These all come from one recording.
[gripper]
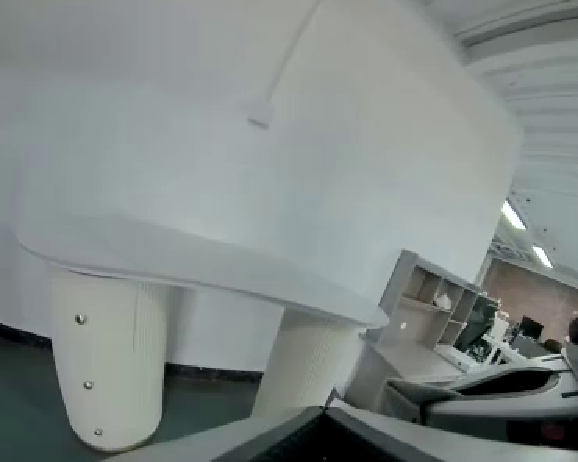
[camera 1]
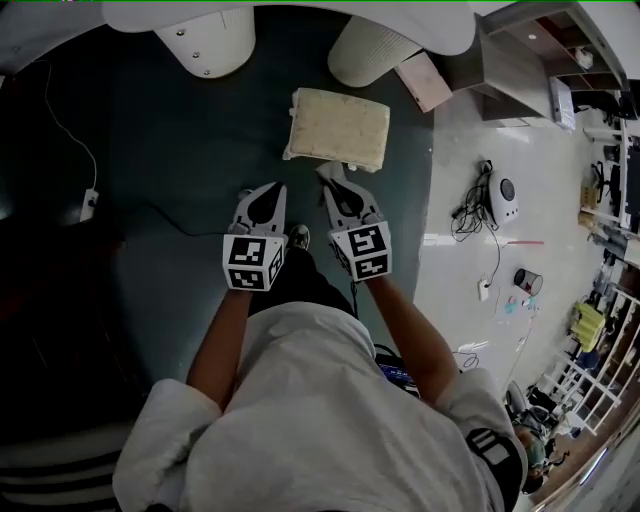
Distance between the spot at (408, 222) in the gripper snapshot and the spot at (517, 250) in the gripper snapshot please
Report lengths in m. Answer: I get 5.006 m.
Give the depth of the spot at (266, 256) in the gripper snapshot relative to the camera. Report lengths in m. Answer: It's about 1.096 m away.
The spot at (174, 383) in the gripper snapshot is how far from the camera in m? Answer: Somewhere near 1.019 m.
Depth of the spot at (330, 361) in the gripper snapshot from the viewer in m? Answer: Looks like 0.699 m.
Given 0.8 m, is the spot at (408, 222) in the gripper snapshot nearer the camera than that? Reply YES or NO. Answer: NO.
